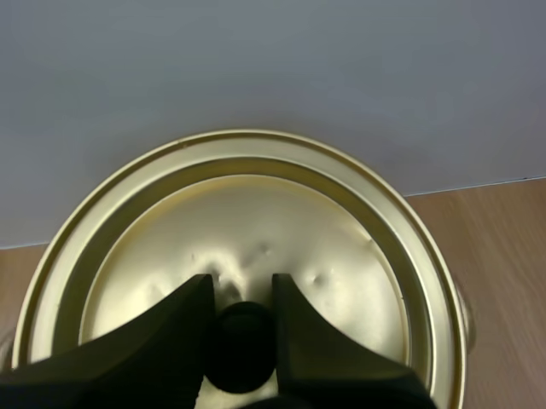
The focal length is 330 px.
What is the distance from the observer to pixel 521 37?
0.13 m

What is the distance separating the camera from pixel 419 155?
0.676 feet

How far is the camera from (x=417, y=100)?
156 mm

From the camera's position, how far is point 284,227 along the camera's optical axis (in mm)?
147

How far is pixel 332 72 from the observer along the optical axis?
0.13 meters

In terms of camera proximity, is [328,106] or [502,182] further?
[502,182]

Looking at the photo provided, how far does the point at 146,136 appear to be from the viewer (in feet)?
0.51

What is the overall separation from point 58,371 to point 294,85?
0.12 meters

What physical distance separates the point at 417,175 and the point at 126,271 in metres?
0.19

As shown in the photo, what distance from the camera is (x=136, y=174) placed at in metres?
0.14

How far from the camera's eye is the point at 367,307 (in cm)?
14.0

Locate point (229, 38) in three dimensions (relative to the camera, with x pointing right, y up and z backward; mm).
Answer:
(-17, 56, -112)

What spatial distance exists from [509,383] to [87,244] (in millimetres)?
260

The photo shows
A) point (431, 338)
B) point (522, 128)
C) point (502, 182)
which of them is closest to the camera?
point (431, 338)

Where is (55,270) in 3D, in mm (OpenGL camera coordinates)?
(-90, -27, -133)

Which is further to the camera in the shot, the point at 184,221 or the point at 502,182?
the point at 502,182

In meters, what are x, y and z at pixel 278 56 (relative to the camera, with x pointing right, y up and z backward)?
(0.000, 0.054, -0.122)

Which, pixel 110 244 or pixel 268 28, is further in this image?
pixel 110 244

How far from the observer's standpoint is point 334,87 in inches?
5.55

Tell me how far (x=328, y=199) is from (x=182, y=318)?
0.271 ft

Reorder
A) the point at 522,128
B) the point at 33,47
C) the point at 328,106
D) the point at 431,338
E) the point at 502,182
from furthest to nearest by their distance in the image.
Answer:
the point at 502,182, the point at 522,128, the point at 328,106, the point at 431,338, the point at 33,47

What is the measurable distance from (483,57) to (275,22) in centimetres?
9.0

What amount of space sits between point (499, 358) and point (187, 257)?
0.22 metres
